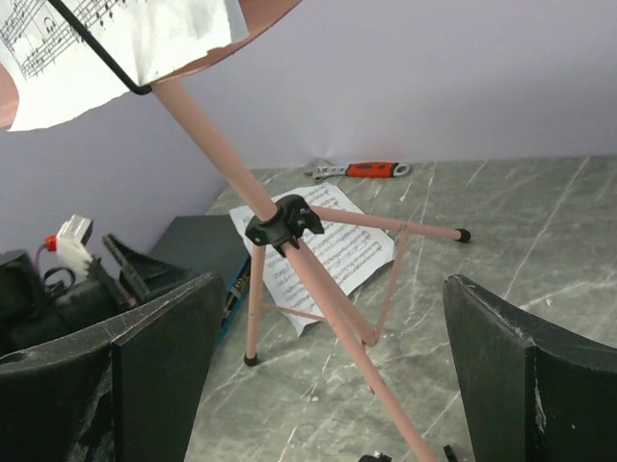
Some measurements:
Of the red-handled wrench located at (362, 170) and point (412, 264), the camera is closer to point (412, 264).
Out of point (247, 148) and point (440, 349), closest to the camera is point (440, 349).
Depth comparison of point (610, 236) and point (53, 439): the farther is point (610, 236).
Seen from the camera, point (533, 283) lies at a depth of 49.6 centimeters.
